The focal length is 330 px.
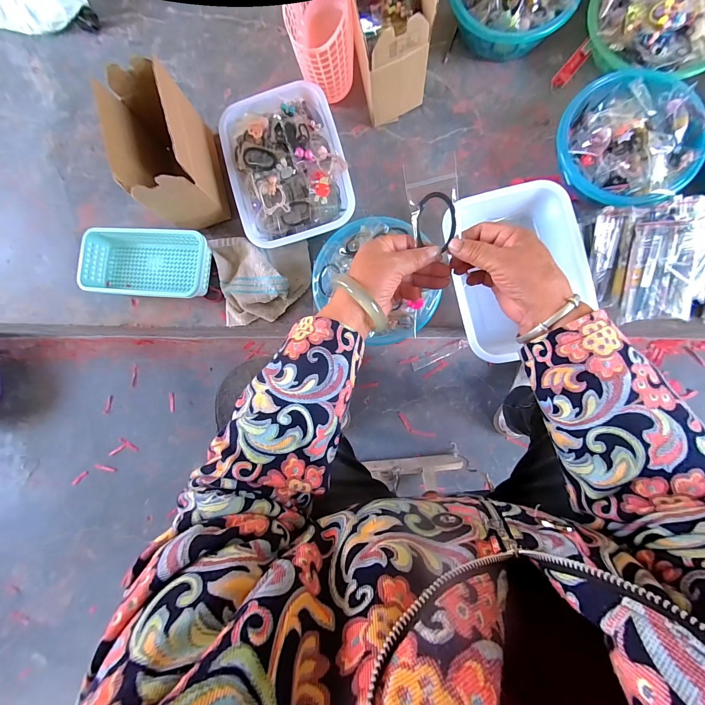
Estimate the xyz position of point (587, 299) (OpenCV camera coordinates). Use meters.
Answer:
(0.395, -0.089, 0.546)

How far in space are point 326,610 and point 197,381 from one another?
785 millimetres

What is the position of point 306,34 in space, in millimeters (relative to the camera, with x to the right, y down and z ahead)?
(-95, -655, 670)

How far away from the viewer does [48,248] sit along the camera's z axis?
2.397 ft

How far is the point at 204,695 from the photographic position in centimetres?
13.5

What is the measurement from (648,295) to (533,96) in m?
0.45

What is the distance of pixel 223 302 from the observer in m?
0.68

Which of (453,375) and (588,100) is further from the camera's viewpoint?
(453,375)

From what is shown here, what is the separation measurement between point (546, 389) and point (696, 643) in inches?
8.34

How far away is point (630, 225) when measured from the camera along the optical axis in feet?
1.68

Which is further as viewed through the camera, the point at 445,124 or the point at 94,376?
the point at 94,376

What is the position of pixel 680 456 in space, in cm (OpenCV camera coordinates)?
(25.3, 8.0, 25.0)

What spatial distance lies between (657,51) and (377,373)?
75.7 cm

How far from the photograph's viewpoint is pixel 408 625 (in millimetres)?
149

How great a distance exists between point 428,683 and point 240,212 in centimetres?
66.1

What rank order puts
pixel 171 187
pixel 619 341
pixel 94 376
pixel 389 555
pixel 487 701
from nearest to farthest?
1. pixel 487 701
2. pixel 389 555
3. pixel 619 341
4. pixel 171 187
5. pixel 94 376

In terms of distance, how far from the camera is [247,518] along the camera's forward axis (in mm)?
253

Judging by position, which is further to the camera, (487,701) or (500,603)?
(500,603)

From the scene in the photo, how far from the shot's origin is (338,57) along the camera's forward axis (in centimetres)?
55.0

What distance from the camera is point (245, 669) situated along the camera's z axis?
0.15m

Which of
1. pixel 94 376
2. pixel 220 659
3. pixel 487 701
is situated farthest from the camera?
pixel 94 376

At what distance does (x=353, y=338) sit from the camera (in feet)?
1.02

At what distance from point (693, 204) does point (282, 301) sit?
27.59 inches
